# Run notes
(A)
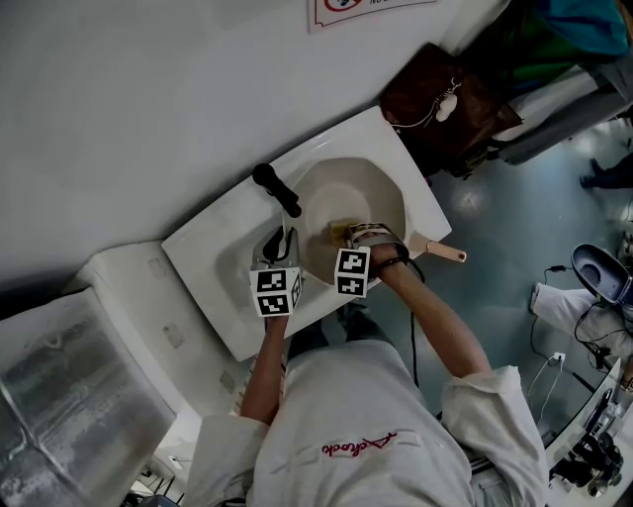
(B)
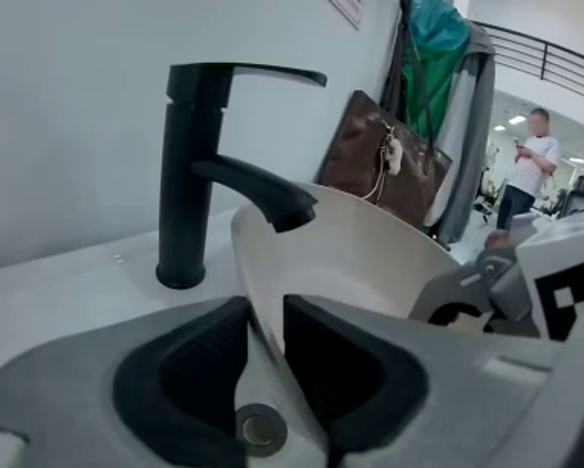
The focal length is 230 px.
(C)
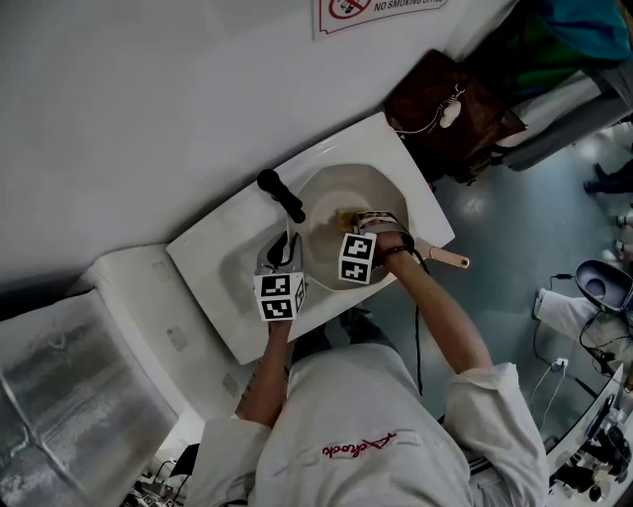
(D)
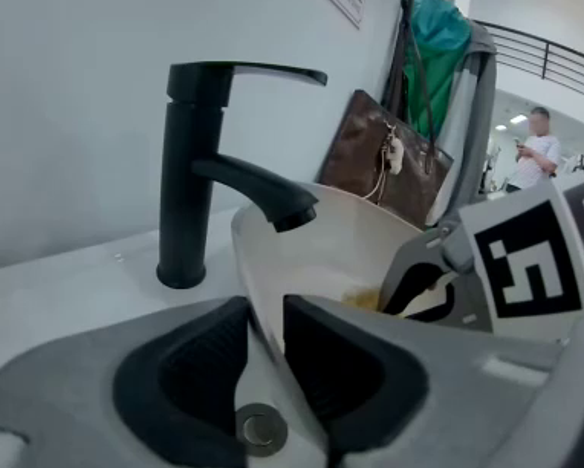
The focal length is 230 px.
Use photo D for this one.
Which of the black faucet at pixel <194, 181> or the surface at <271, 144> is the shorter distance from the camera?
The black faucet at pixel <194, 181> is closest.

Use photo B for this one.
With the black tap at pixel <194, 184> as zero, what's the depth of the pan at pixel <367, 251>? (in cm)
The pan at pixel <367, 251> is farther by 15.0 cm.

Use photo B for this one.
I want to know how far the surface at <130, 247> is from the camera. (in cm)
That's 19.9 cm.

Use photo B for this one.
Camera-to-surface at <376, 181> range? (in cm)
Around 48.8 cm.

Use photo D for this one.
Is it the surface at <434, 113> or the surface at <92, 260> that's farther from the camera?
The surface at <434, 113> is further.

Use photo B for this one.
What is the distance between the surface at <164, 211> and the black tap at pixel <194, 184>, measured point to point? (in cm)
Somewhere around 3.6 cm.

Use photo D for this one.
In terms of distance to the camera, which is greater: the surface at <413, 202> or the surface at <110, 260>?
I think the surface at <413, 202>.

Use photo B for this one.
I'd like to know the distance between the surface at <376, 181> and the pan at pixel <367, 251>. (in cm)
Looks like 25.8 cm.

